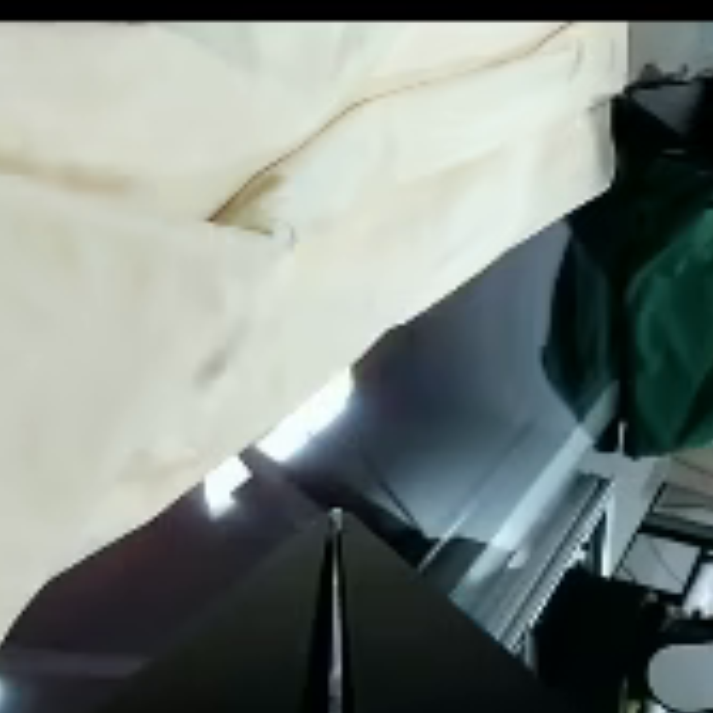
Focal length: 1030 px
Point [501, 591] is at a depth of 79 cm.
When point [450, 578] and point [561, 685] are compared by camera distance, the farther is point [561, 685].
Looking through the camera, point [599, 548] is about 99 cm away.
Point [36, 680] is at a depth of 34 cm.
